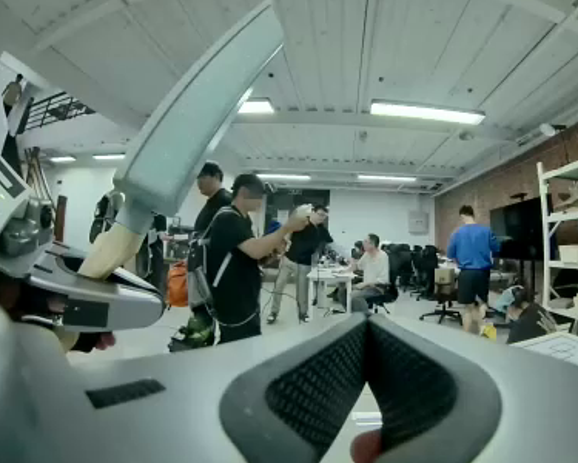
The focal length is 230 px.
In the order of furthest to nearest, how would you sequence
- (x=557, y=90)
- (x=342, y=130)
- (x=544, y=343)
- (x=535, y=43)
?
1. (x=342, y=130)
2. (x=557, y=90)
3. (x=535, y=43)
4. (x=544, y=343)

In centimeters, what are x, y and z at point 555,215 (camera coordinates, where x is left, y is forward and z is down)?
(-224.5, 114.8, -6.8)

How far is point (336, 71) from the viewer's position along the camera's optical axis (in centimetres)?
201.8

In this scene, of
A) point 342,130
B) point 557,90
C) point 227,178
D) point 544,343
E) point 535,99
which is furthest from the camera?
point 227,178

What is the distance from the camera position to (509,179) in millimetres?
2383

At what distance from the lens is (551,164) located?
5.038ft

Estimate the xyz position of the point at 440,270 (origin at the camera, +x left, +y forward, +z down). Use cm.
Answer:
(-203.2, 274.9, 60.6)

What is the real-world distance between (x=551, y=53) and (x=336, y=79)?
2.165 meters

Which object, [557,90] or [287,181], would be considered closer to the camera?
[557,90]

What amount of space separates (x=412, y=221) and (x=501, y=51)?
4062 millimetres

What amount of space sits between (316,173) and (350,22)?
371.0cm

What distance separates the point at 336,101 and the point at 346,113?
9.93 inches

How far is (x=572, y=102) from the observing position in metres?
1.091

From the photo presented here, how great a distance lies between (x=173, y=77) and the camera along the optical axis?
2.473 m

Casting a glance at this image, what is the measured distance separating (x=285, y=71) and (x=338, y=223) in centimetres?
365.1

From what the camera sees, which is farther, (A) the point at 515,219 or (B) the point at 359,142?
(B) the point at 359,142

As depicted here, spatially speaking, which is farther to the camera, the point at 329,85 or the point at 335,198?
the point at 335,198

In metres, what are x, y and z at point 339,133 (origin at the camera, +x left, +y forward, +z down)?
(-0.750, 3.443, -1.558)

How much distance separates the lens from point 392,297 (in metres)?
2.937

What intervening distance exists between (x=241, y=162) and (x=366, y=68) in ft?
13.052

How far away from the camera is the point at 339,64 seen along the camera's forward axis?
1.893m

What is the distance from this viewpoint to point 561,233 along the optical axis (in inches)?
55.46

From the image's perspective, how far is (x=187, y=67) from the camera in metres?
2.265
